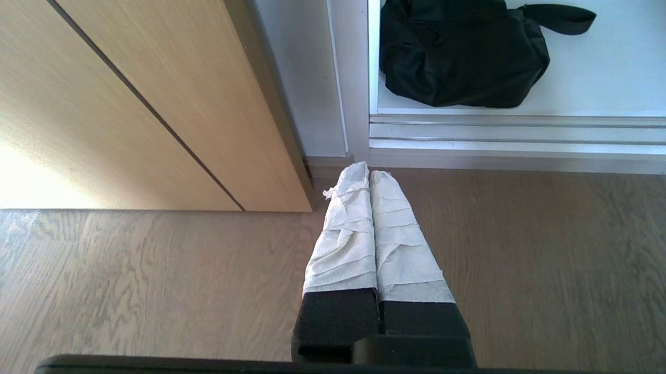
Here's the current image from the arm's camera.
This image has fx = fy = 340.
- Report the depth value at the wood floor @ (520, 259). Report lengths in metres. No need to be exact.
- About 0.70 meters
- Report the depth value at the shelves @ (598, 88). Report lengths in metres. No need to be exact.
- About 0.76 meters
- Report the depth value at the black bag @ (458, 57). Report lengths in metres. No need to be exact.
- About 0.74 meters
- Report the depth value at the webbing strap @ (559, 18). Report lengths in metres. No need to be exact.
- About 0.83 meters
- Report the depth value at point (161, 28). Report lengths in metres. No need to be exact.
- About 0.32 meters
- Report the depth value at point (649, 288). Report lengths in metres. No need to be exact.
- About 0.65 meters
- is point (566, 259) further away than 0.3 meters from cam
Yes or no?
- Yes
